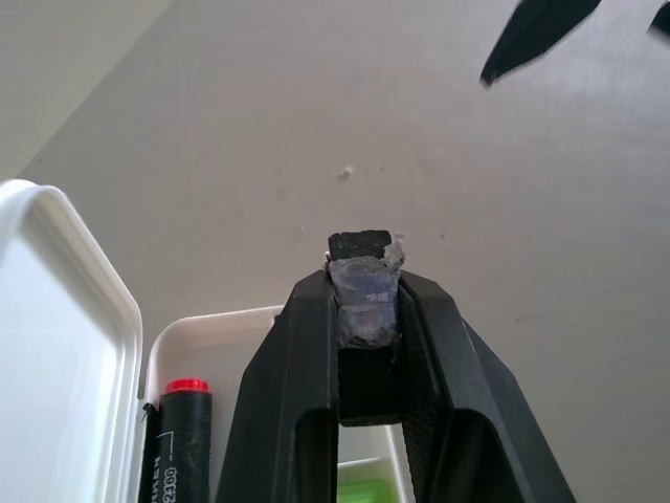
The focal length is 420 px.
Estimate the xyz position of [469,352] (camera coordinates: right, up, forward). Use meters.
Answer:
(0.022, -0.016, 0.066)

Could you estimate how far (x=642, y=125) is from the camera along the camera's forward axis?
233 mm

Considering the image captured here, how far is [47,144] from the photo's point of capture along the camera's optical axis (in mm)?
243

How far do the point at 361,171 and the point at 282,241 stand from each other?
60 mm

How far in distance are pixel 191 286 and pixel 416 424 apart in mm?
142

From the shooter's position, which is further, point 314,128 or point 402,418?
point 314,128

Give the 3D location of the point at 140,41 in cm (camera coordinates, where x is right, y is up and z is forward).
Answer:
(-14.3, 15.5, 29.9)

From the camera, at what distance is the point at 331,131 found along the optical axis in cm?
23.9

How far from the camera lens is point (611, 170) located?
216 millimetres

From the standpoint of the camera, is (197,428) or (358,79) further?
(358,79)

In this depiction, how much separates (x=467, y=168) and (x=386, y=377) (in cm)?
17.1

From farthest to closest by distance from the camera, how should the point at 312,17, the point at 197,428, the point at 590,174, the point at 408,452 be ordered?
1. the point at 312,17
2. the point at 590,174
3. the point at 197,428
4. the point at 408,452

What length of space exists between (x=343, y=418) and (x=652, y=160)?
0.233 meters

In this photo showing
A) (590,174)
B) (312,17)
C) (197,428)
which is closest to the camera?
(197,428)

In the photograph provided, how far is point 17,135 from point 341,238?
0.845 ft

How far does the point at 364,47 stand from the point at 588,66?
0.146 m

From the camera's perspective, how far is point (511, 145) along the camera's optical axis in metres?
0.230

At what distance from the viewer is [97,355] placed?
150 millimetres

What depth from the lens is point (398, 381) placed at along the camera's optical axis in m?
0.077

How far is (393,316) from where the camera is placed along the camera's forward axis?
0.264 feet

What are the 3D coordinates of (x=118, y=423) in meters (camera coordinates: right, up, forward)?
(-0.081, -0.064, 0.151)

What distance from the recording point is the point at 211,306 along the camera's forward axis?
0.181m
